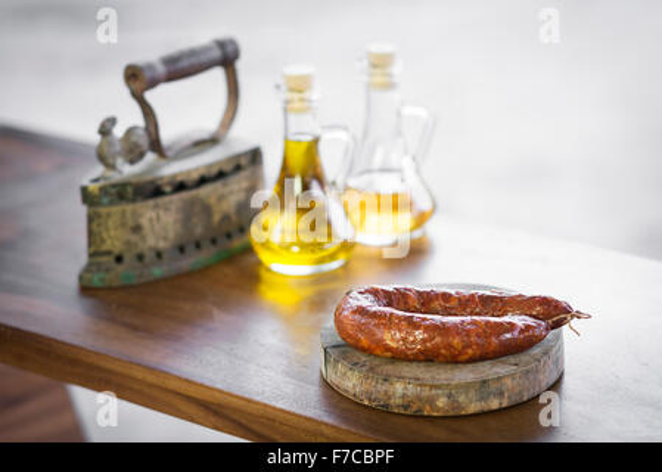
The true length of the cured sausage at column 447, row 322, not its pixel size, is eighteen centimetres.
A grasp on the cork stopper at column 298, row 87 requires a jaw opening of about two centimetres.
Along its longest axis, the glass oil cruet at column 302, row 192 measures eighteen centimetres.
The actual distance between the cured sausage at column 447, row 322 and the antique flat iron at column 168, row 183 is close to thirty-five centimetres.
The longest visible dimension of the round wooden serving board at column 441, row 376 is seventeen centimetres.
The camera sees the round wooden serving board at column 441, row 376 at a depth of one hundred one centimetres.
